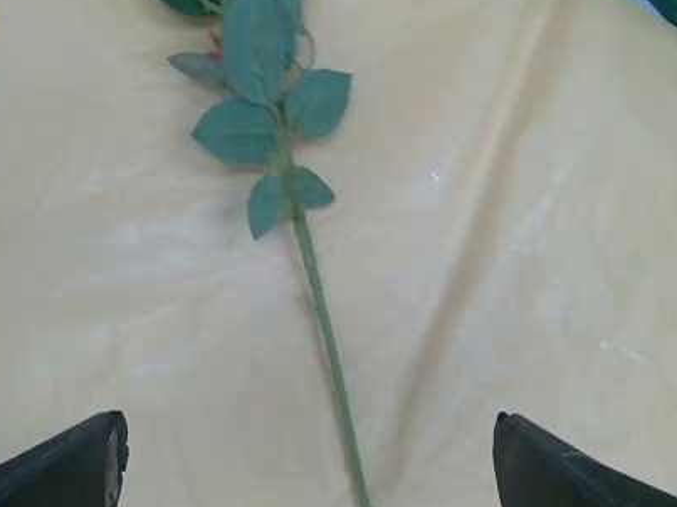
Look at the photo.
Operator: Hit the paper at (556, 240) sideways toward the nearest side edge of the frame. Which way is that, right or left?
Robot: Right.
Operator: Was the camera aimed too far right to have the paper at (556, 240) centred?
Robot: No.
